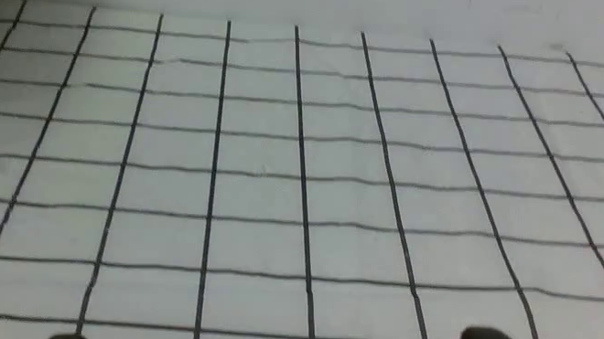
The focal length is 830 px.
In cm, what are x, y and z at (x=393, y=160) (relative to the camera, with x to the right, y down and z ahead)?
(5.0, -0.5, 46.5)

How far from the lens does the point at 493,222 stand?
428mm

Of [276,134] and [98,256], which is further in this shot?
[276,134]

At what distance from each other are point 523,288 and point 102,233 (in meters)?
0.196

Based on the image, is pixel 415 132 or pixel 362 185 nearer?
pixel 362 185

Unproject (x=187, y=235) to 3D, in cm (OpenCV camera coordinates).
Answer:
(-5.4, 3.1, 39.1)

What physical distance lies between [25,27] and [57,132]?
131 millimetres

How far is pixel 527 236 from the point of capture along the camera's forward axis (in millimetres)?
421

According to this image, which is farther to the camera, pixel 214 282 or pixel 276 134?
pixel 276 134

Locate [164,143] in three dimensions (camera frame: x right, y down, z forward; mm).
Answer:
(-76, -14, 452)

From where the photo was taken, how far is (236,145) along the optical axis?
458mm

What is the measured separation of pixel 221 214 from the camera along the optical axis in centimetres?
40.6

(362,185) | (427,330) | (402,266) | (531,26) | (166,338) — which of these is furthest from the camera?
(531,26)

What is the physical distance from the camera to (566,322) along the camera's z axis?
37.2cm

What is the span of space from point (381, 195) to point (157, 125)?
13.3 centimetres

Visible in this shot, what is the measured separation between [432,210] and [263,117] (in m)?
0.118

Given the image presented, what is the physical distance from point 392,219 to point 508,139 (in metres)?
0.116

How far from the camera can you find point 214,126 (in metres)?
0.472

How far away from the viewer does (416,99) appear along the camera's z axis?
0.525 m

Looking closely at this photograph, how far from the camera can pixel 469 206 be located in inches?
17.18

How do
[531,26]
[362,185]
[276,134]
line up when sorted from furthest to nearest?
[531,26] > [276,134] > [362,185]

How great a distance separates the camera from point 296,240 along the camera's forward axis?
0.396 metres

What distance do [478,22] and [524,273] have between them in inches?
9.81
